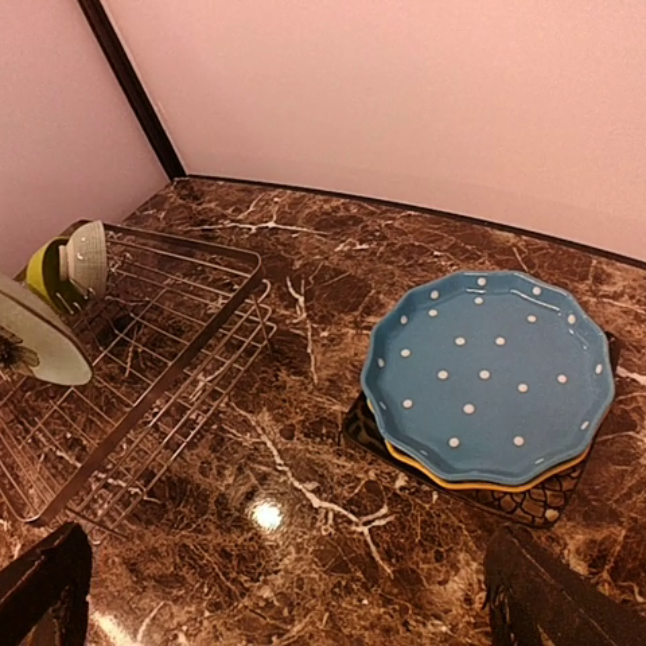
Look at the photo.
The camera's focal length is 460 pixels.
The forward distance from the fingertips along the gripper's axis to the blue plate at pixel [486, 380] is 217 mm.
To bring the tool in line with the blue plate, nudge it right.
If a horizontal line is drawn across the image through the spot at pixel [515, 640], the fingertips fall above it.
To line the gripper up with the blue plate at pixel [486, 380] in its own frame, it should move 151 mm to the right and 93 mm down.
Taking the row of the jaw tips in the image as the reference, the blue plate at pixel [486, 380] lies above it.
